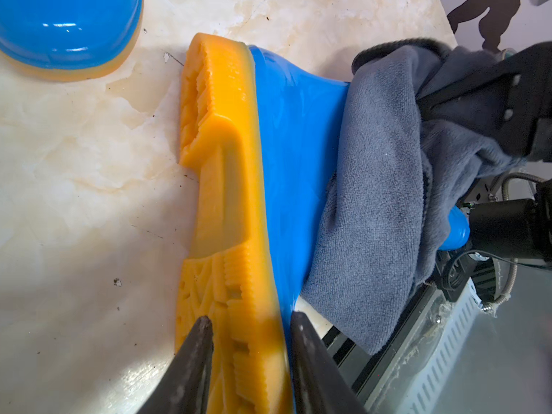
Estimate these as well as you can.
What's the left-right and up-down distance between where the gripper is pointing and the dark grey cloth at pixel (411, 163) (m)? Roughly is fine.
Right by 0.11 meters, then up by 0.03 meters.
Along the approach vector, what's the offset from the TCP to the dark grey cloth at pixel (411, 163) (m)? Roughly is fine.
0.09 meters.
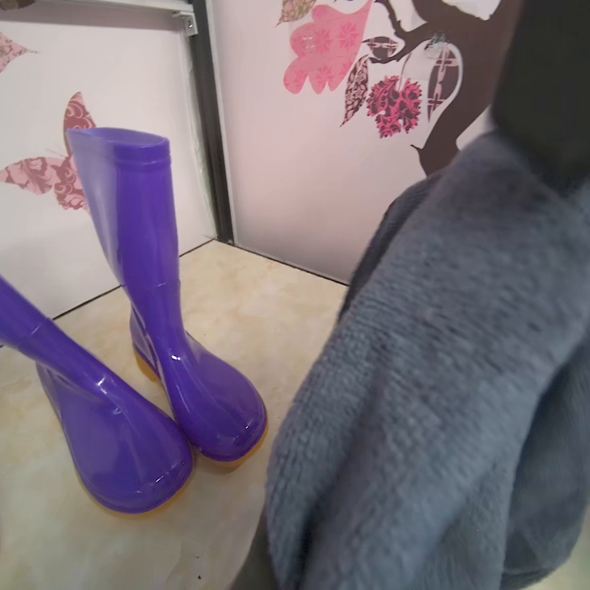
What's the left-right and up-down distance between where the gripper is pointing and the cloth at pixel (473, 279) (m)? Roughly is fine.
Right by 0.03 meters, then up by 0.06 meters.
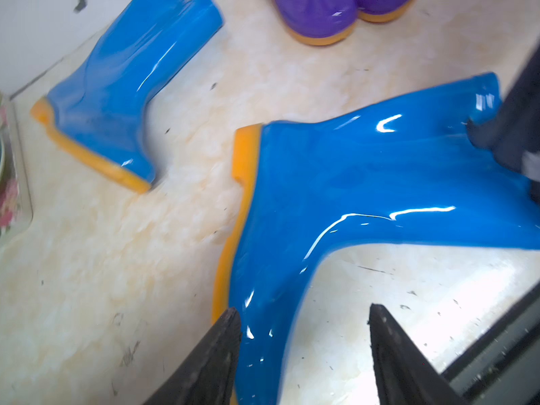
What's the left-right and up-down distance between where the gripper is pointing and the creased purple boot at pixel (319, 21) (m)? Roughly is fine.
Right by 0.02 meters, then up by 0.14 meters.
